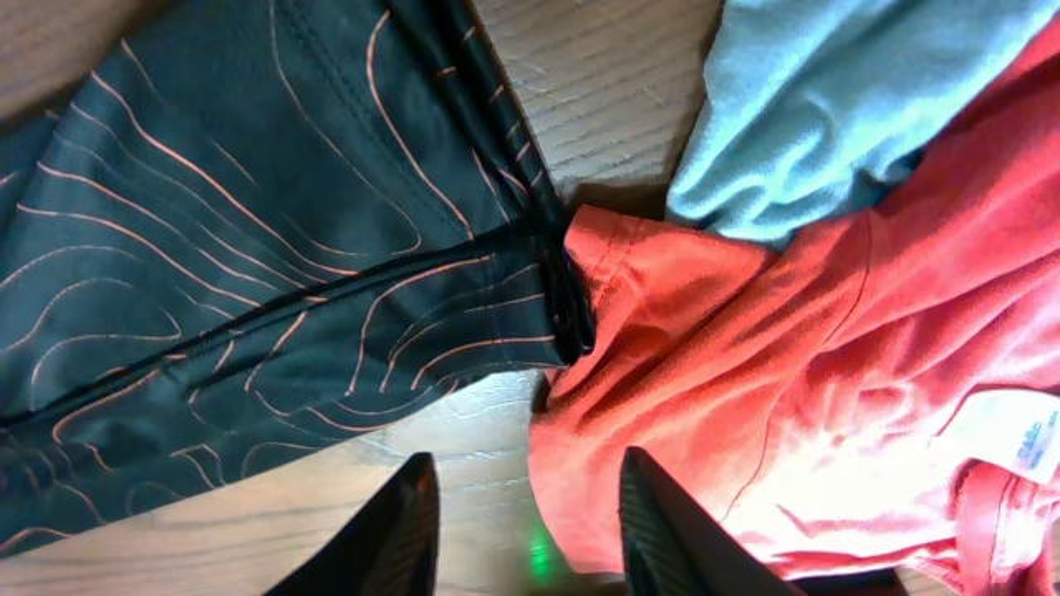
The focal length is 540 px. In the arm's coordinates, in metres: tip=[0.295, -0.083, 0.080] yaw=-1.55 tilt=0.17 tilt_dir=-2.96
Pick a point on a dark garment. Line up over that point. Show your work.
Dark garment: pixel (285, 221)
Spot straight below the gripper: (519, 253)
Gap right in the picture: about -0.072 m
Gap up in the picture: about 0.007 m
Picture right, in the arm's axes = (cos(yaw), sin(yaw)) = (cos(-1.55), sin(-1.55)) = (0.021, -1.000)
Picture up, in the arm's axes = (-sin(yaw), cos(yaw)) = (1.000, 0.021)
Move = gap right * picture right + gap up * picture up = -0.072 * (0.021, -1.000) + 0.007 * (1.000, 0.021) = (0.005, 0.072) m
New position = tip + move = (0.295, -0.083) + (0.005, 0.072) = (0.300, -0.011) m
Distance to move = sqrt(0.005^2 + 0.072^2) = 0.072 m
Lined up before the move (within 0.02 m)? 0.072 >= 0.02, so no
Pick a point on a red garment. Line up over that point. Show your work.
Red garment: pixel (785, 366)
Spot straight below the gripper: (519, 253)
Gap right in the picture: about 0.082 m
Gap up in the picture: about -0.030 m
Picture right, in the arm's axes = (cos(yaw), sin(yaw)) = (cos(-1.55), sin(-1.55)) = (0.021, -1.000)
Picture up, in the arm's axes = (-sin(yaw), cos(yaw)) = (1.000, 0.021)
Move = gap right * picture right + gap up * picture up = 0.082 * (0.021, -1.000) + (-0.030) * (1.000, 0.021) = (-0.028, -0.083) m
New position = tip + move = (0.295, -0.083) + (-0.028, -0.083) = (0.267, -0.166) m
Distance to move = sqrt((-0.028)^2 + (-0.083)^2) = 0.088 m
Lined up before the move (within 0.02 m)? 0.088 >= 0.02, so no
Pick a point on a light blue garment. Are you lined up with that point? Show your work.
Light blue garment: pixel (840, 76)
Spot straight below the gripper: (519, 253)
Gap right in the picture: about 0.079 m
Gap up in the picture: about 0.052 m
Picture right, in the arm's axes = (cos(yaw), sin(yaw)) = (cos(-1.55), sin(-1.55)) = (0.021, -1.000)
Picture up, in the arm's axes = (-sin(yaw), cos(yaw)) = (1.000, 0.021)
Move = gap right * picture right + gap up * picture up = 0.079 * (0.021, -1.000) + 0.052 * (1.000, 0.021) = (0.054, -0.078) m
New position = tip + move = (0.295, -0.083) + (0.054, -0.078) = (0.349, -0.161) m
Distance to move = sqrt(0.054^2 + (-0.078)^2) = 0.095 m
Lined up (within 0.02 m)? 0.095 >= 0.02, so no
